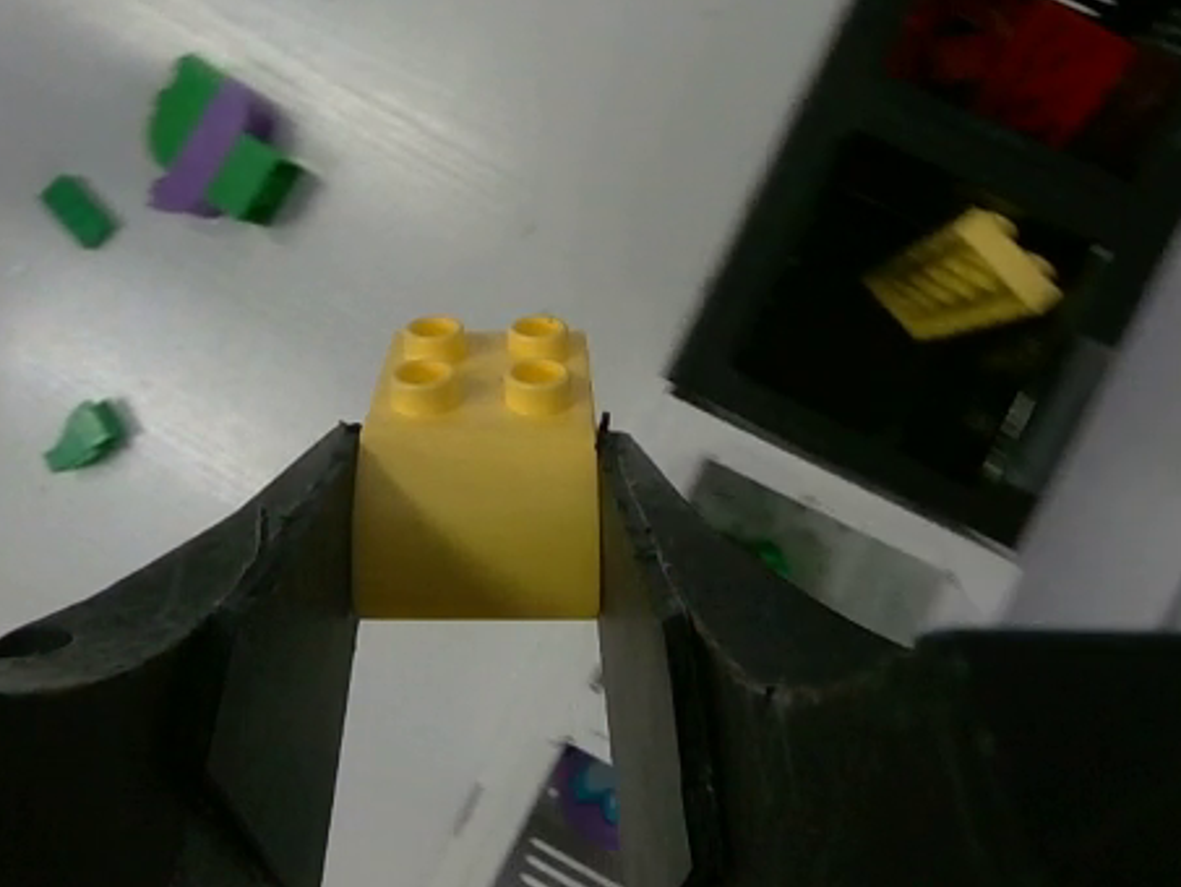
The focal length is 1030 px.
**Question:** Would the yellow lego at pixel (475, 525) need a longer hook than the purple lego at pixel (238, 113) to pull it in to the camera?
**Answer:** no

**Question:** If you cut out the yellow lego at pixel (475, 525) and the purple lego at pixel (238, 113) and pasted them in a row keeping their left-to-right order, which would be leftmost, the purple lego at pixel (238, 113) or the yellow lego at pixel (475, 525)?
**Answer:** the purple lego

**Question:** To stop the yellow lego at pixel (475, 525) from being pushed sideways into the green brick at pixel (254, 183), which side of the yellow lego at pixel (475, 525) should a stopper go on, right or left, as the camera sees it?
**Answer:** left

**Question:** Moving the green brick at pixel (254, 183) away from the photo's centre by pulling: which side is the puller on, right or left?
**Answer:** left

